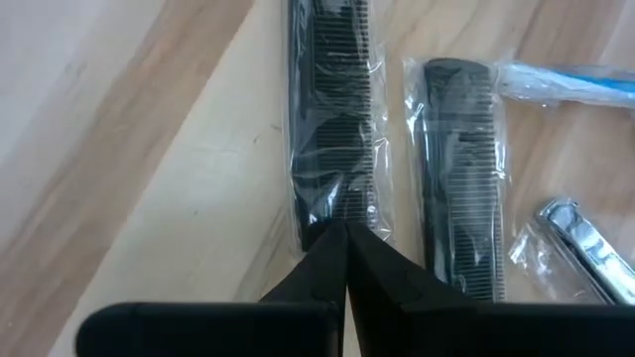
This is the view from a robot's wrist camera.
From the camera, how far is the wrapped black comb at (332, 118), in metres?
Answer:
About 0.101 metres from the camera.
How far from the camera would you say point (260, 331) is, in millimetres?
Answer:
Its depth is about 34 millimetres.
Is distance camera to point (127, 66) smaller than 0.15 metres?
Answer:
yes
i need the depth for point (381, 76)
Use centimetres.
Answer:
Close to 10.4 centimetres.
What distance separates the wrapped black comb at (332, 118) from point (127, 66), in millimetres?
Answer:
Best guess: 66 millimetres.
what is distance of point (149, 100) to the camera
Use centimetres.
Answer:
9.9 centimetres or so.
